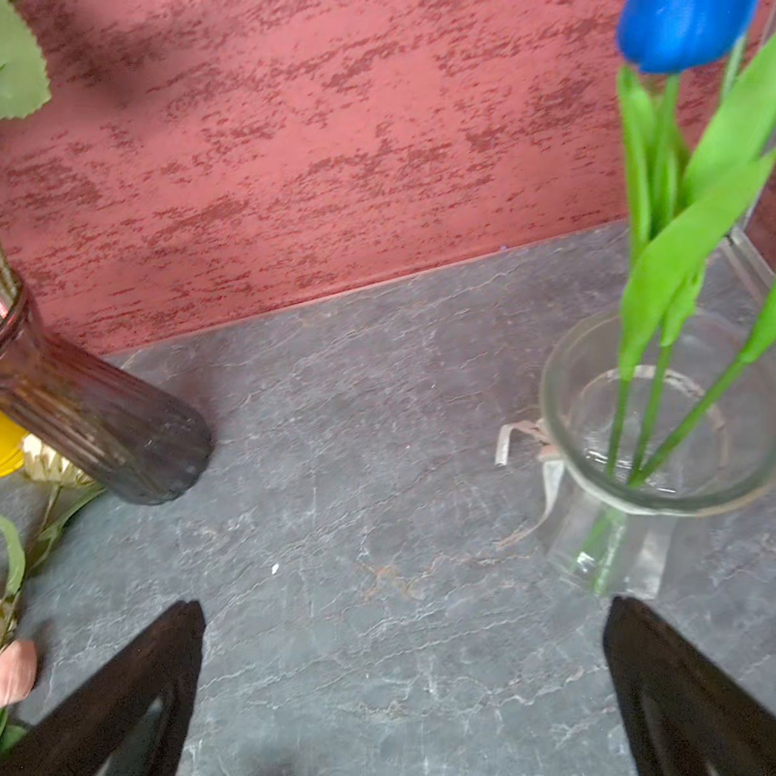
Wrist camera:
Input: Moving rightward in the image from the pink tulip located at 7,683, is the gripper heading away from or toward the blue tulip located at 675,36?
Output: Toward
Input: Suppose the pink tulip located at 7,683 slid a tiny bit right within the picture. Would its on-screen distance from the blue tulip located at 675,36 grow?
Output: No
